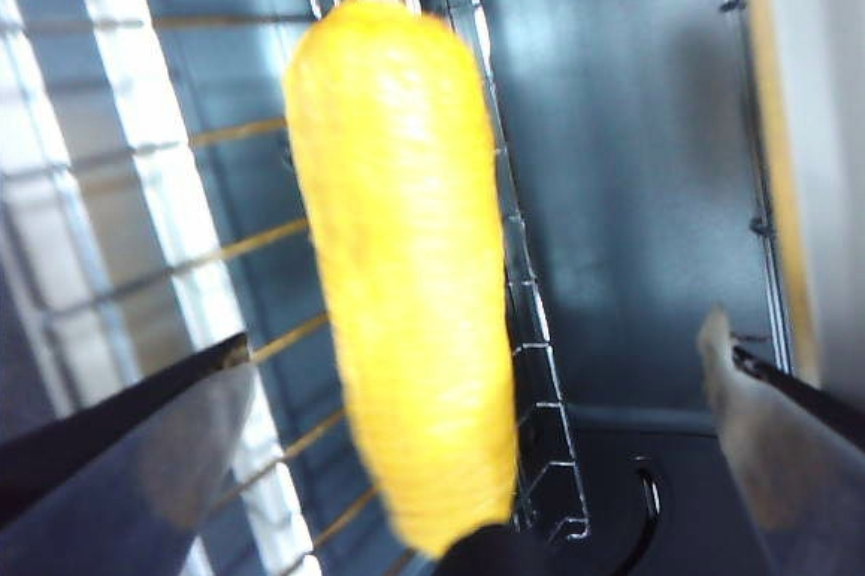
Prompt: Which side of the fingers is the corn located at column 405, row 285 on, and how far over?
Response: 15 millimetres to the left

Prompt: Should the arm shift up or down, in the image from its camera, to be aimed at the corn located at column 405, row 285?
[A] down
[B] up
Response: B

